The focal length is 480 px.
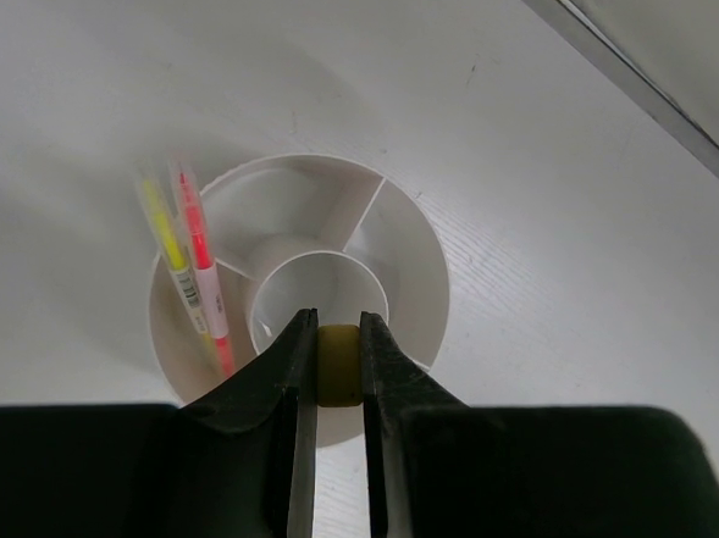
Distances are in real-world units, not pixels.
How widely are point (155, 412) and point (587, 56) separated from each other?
16.41 inches

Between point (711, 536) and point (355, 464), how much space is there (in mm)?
350

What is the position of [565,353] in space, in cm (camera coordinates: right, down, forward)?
(17.1, 7.0, 39.3)

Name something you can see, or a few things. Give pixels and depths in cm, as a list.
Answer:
- yellow pen [170,244]: 20.2 cm
- bowl [414,269]: 27.2 cm
- pink pen [202,264]: 20.5 cm
- block [337,365]: 12.4 cm

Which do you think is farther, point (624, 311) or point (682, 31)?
point (624, 311)

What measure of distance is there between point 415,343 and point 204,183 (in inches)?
6.40

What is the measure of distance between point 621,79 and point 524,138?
10.3 cm

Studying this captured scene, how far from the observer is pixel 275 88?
30.2 centimetres

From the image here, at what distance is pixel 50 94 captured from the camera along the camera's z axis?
0.27 meters

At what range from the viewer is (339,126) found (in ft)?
1.04

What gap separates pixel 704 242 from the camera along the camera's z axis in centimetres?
41.9

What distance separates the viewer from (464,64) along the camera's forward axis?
13.17 inches

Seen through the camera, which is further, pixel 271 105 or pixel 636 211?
pixel 636 211

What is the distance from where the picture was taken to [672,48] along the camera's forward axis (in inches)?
14.08

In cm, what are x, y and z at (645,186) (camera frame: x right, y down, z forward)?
(23.8, -6.9, 39.2)

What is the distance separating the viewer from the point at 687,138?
40.3 cm

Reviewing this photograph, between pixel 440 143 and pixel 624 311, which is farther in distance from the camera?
pixel 624 311

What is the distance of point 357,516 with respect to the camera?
1.186 ft
